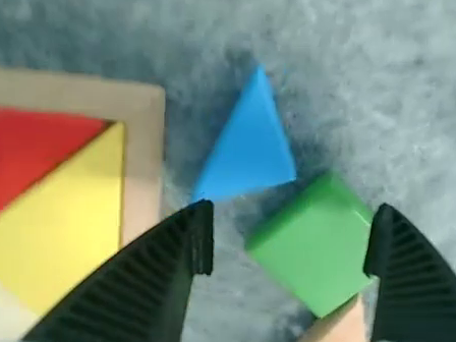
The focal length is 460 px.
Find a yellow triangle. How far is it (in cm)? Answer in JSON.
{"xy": [58, 230], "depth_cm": 13.9}
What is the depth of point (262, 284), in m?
0.15
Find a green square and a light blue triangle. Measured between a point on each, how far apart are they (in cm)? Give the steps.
Green square: at (310, 247), depth ≈ 13.7 cm
Light blue triangle: at (249, 159), depth ≈ 12.8 cm
Gap in the image plane ≈ 3.3 cm
Depth gap = 13.7 - 12.8 = 0.9 cm
Straight-line distance = √(gap in the image plane² + depth gap²) = √(3.3² + 0.9²) = 3.4 cm
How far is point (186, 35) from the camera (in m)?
0.13
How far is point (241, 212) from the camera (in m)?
0.14
